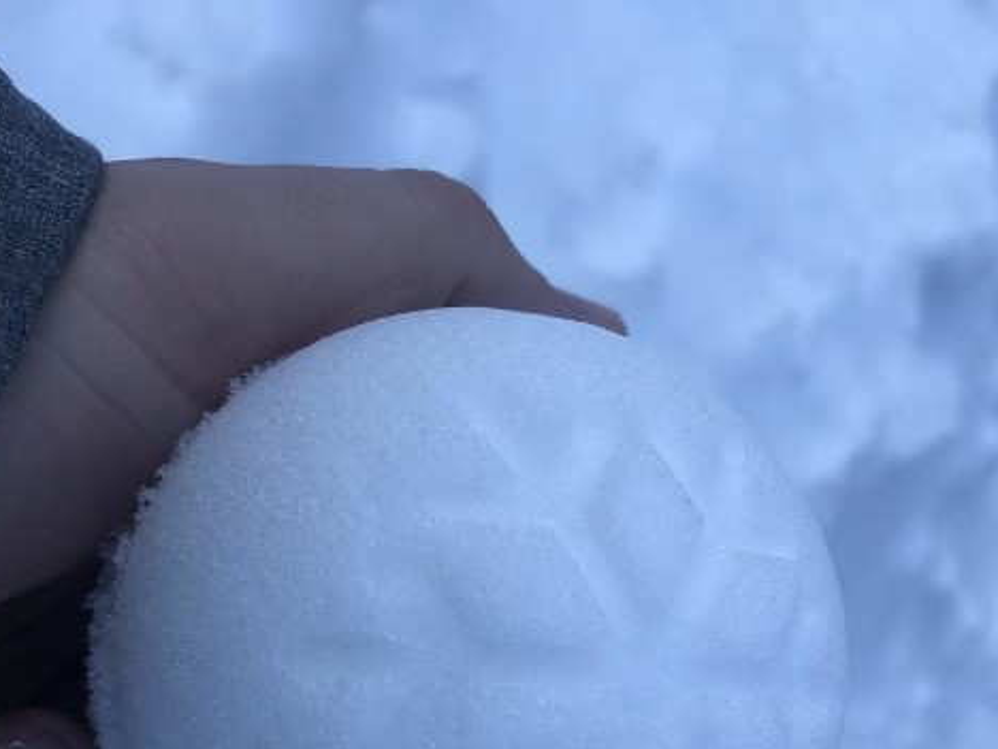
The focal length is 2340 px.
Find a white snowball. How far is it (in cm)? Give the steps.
Location: (470, 668)
Edges: (92, 675), (841, 662)
Apparent size = sqrt((841 - 92)**2 + (675 - 662)**2) = 749 px
True size ~ 7.3 cm
Depth = focal length * true size / apparent size = 2340 * 7.3 / 749 = 22.8 cm
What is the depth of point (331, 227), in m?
0.27
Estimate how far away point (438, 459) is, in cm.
22.5
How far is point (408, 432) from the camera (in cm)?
22.7
